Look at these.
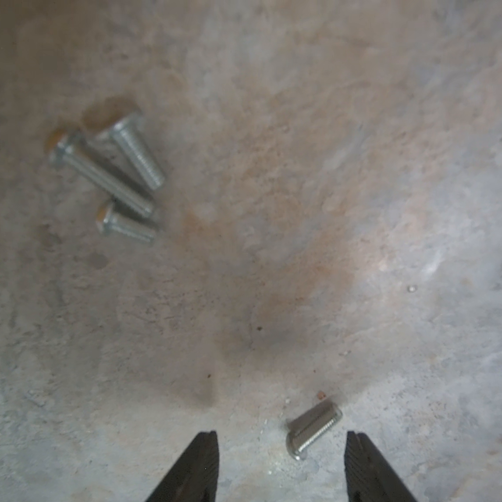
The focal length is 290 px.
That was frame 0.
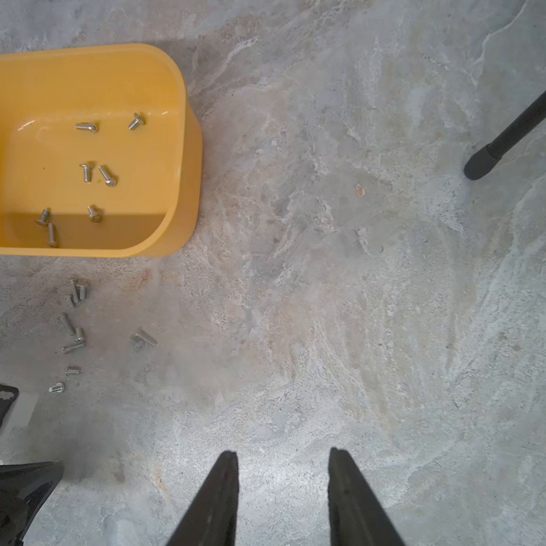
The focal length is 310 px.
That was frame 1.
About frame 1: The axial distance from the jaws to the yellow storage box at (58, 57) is 0.254 meters.
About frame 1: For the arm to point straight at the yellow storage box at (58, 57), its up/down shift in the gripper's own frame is 0.137 meters up.
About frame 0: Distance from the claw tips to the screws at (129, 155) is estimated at 0.088 meters.
